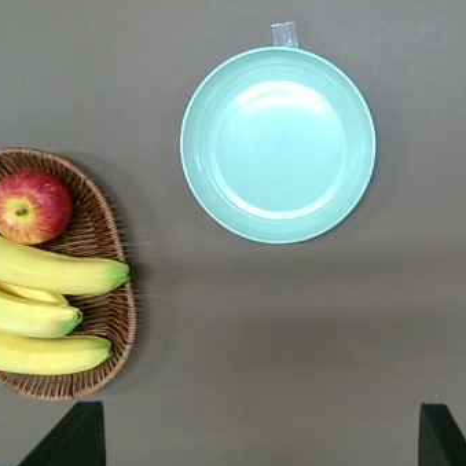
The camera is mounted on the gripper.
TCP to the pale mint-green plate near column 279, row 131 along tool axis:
0.400 m
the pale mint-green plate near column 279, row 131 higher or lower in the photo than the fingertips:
higher
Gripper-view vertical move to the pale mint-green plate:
up
